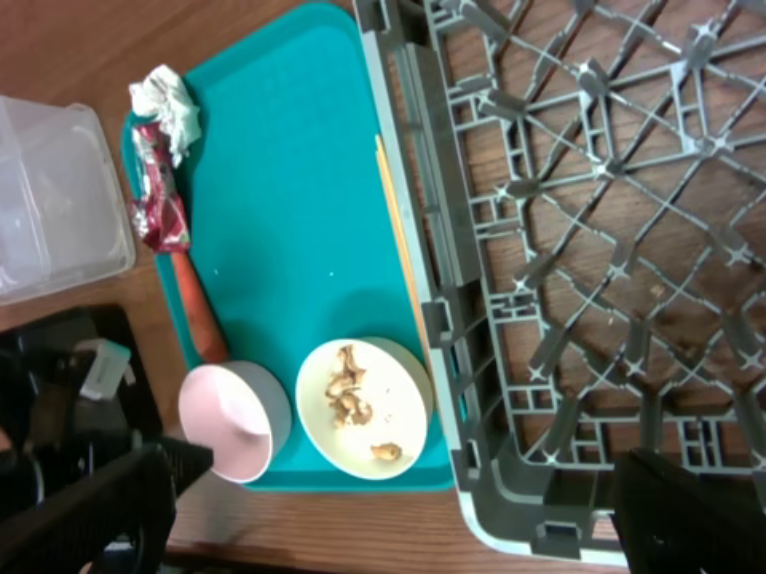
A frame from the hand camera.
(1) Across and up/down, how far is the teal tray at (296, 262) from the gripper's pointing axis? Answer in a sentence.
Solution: Shift 9 cm left and 11 cm down.
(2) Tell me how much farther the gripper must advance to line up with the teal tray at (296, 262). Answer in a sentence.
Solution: I'd say 37 cm.
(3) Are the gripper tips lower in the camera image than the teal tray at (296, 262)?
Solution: Yes.
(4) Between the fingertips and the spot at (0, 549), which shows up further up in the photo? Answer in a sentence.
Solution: The fingertips are further up in the photo.
